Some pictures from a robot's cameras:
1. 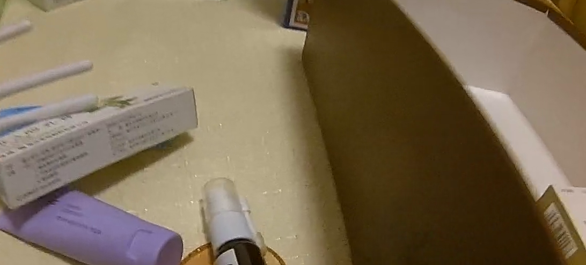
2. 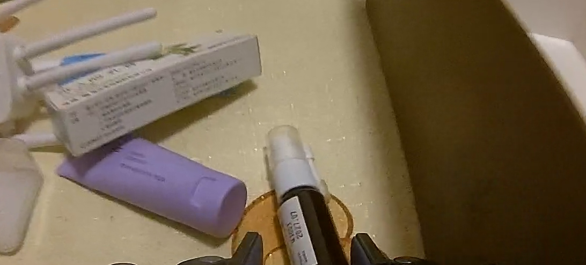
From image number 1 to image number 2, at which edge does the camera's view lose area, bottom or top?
top
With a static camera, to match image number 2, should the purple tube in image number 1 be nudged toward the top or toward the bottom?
toward the top
